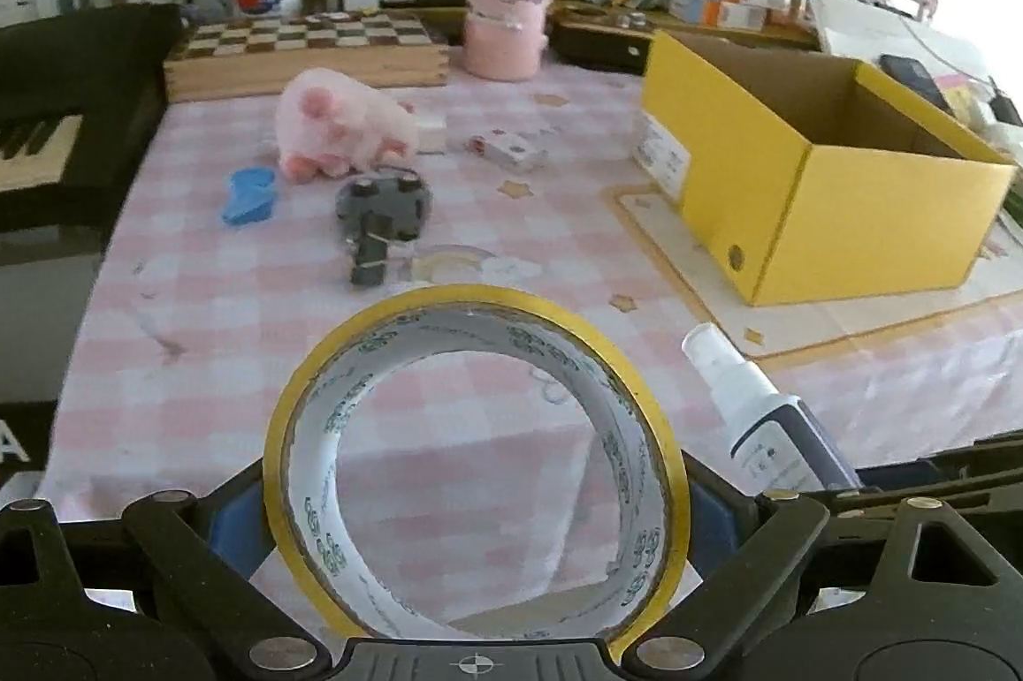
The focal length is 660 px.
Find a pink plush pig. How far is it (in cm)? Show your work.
Position in the image: (336, 124)
Edge pixels: (276, 128), (411, 114)
Apparent size = sqrt((411 - 276)^2 + (128 - 114)^2) = 136 px
Actual size: about 10.0 cm
Depth = focal length * actual size / apparent size = 660 * 10.0 / 136 = 48.5 cm
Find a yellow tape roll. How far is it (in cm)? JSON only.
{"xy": [400, 331], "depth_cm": 12.9}
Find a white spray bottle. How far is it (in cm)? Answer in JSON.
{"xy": [778, 442], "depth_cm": 19.9}
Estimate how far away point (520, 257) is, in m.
0.420
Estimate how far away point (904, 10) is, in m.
0.896
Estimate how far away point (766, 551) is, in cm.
7.8
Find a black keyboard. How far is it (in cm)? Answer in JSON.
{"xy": [17, 128], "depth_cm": 49.8}
